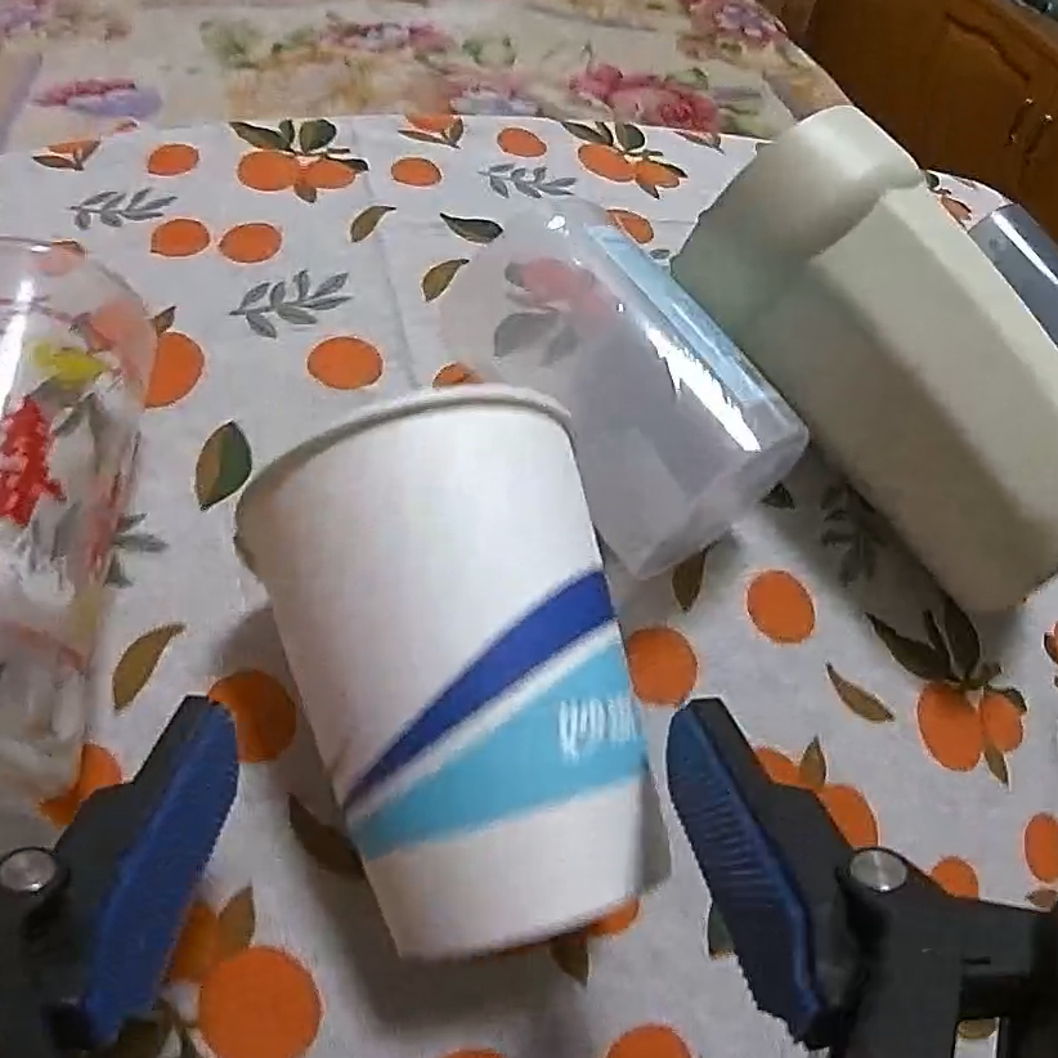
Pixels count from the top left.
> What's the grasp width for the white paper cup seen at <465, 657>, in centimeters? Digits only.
5
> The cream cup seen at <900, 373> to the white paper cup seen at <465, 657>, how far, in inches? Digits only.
5
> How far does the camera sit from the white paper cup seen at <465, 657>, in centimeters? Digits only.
12
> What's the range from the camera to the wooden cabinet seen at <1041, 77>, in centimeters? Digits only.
103
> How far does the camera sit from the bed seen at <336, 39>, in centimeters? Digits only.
88
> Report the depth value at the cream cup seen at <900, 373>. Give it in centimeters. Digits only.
17
